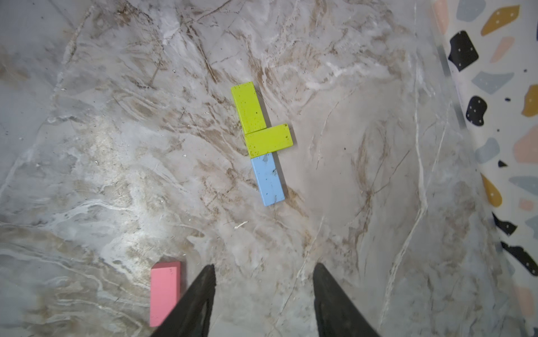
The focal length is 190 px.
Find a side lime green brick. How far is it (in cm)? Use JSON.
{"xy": [243, 91], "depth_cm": 24.4}
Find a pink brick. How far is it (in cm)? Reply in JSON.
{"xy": [165, 271], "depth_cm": 21.9}
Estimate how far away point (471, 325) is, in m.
0.30
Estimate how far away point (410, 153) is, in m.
0.30
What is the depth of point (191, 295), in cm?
7.3
